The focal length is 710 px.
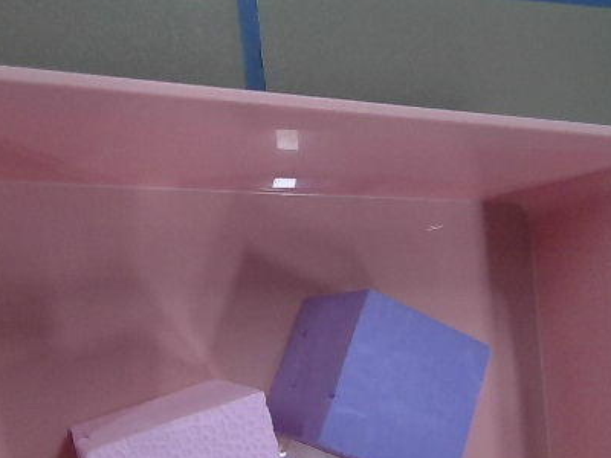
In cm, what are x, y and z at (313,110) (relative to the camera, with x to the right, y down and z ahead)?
(0.3, -3.8, 23.0)

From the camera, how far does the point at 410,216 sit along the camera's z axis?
1.167 feet

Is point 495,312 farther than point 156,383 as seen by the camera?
Yes

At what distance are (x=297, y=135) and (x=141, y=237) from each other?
9.0cm

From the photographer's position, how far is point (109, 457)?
0.745ft

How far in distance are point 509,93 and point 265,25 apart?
5.76 inches

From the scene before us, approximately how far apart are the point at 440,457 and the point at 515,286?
13.0 centimetres

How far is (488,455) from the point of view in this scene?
0.356 meters

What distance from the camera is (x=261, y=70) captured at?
1.104 feet

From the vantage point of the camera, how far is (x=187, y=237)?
308 millimetres

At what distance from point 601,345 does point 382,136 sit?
169 millimetres

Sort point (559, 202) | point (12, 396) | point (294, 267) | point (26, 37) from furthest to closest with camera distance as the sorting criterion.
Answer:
point (559, 202)
point (294, 267)
point (26, 37)
point (12, 396)

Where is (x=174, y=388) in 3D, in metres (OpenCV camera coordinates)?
(-0.055, 0.067, 0.298)

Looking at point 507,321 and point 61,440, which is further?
point 507,321

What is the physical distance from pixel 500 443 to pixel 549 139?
16.5 centimetres

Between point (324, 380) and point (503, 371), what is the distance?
0.134 m

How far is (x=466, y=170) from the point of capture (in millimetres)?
313

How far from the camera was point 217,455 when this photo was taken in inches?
9.46

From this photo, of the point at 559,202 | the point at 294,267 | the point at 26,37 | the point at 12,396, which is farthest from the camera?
the point at 559,202

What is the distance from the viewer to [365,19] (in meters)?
0.364

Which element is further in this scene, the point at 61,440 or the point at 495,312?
the point at 495,312

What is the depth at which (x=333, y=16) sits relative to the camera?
1.169ft

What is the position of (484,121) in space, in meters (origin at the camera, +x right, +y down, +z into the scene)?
(0.065, -0.039, 0.256)
